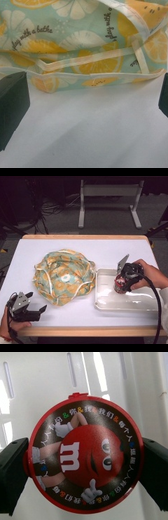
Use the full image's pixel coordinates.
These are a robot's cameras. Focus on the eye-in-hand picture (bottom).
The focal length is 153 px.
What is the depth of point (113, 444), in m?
0.077
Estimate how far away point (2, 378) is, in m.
0.151
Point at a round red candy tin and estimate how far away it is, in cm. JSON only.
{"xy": [85, 453], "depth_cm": 7.7}
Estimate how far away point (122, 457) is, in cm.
7.8
